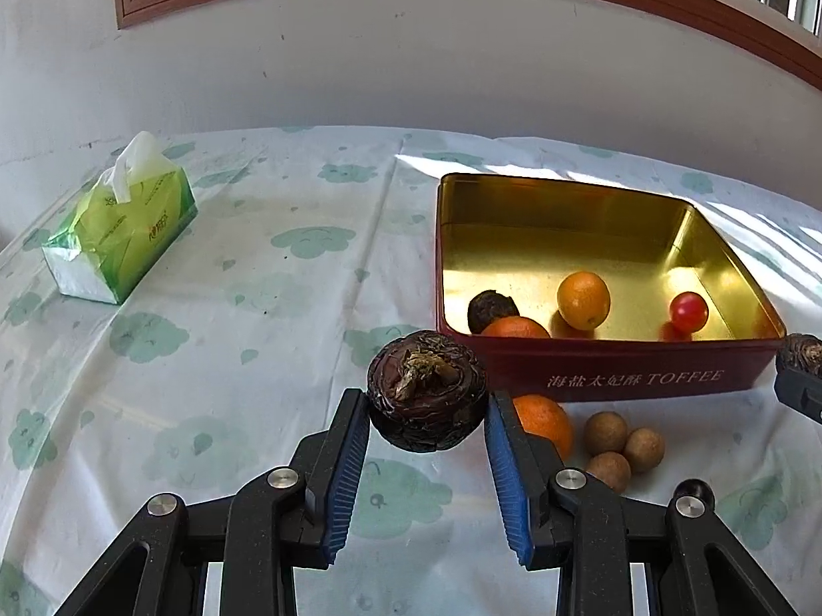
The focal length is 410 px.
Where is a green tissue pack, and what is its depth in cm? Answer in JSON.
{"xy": [140, 205], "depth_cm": 27.8}
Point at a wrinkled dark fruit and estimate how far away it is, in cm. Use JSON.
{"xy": [428, 391], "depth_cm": 11.1}
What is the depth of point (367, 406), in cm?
11.5
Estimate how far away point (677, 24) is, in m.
0.459
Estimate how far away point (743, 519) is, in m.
0.150
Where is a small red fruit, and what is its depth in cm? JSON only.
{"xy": [687, 307], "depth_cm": 24.6}
